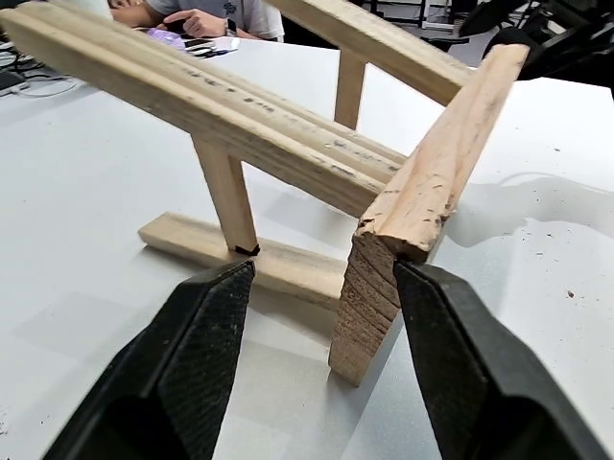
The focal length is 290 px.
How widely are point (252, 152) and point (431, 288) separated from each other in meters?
0.096

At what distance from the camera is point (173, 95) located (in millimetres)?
137

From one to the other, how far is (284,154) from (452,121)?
78mm

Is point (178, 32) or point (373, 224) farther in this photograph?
point (178, 32)

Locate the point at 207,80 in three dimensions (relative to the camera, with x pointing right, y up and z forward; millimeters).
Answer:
(-54, 84, 146)

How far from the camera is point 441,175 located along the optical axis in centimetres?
10.4

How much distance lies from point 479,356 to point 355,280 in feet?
0.190

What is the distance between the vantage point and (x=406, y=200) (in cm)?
9.8

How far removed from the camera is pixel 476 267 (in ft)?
0.825

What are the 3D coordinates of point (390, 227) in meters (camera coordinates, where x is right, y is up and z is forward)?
(0.024, 0.006, 0.092)

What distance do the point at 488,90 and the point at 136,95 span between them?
185 mm

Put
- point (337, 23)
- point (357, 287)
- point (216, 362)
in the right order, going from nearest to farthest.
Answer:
point (216, 362) → point (357, 287) → point (337, 23)

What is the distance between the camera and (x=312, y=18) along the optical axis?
0.243m

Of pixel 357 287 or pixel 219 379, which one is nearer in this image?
pixel 219 379

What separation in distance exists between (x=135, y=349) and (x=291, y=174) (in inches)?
3.57

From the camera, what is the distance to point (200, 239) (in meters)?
0.241

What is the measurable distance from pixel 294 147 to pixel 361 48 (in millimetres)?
179

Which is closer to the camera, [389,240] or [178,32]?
[389,240]

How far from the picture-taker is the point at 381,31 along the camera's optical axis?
0.240 metres

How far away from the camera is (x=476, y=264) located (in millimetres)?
253

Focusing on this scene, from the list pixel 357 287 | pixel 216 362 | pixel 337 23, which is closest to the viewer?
pixel 216 362

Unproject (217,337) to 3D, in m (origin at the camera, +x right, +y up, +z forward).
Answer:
(-0.024, -0.022, 0.071)

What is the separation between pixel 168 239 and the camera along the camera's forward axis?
0.247m
